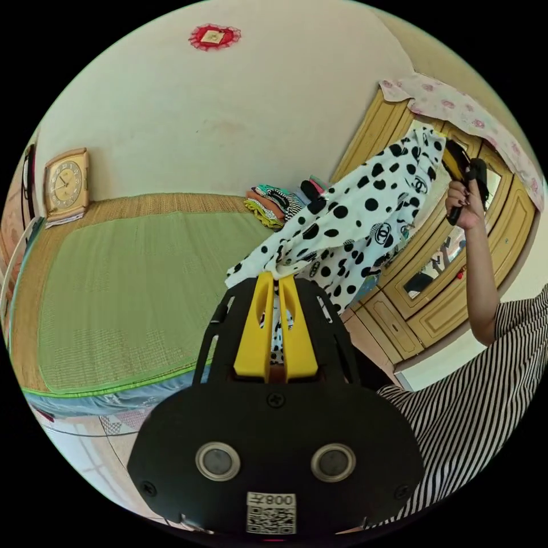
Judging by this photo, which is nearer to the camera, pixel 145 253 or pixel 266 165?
pixel 145 253

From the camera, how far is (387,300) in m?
1.270

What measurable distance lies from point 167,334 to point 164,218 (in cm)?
60.0

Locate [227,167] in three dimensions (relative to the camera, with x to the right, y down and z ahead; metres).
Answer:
(-0.327, -0.755, 0.904)

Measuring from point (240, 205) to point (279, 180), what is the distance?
1.514ft

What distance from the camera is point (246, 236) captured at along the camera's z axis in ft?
2.640

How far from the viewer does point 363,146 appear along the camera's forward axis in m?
1.066

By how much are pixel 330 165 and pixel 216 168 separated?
113.0 cm

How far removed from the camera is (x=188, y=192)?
0.889 metres

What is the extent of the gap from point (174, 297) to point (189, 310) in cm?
6.6

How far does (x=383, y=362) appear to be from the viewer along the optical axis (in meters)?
1.328

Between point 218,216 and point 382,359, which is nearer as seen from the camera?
point 218,216

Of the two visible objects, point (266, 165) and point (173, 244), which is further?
point (266, 165)

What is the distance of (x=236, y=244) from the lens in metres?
0.721

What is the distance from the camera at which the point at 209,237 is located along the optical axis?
68.6 cm

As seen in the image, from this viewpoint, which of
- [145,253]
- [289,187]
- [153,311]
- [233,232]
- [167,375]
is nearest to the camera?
[167,375]

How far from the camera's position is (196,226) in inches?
27.62

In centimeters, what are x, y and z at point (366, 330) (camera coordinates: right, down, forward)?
(99.6, 56.1, 154.4)

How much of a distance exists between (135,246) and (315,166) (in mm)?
1523

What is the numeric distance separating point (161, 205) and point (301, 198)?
1006 millimetres

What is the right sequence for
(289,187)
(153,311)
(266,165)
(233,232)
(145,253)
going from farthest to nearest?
1. (289,187)
2. (266,165)
3. (233,232)
4. (145,253)
5. (153,311)

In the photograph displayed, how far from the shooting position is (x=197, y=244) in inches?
24.64

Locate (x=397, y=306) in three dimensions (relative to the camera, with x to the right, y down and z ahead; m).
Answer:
(1.104, 0.243, 1.198)
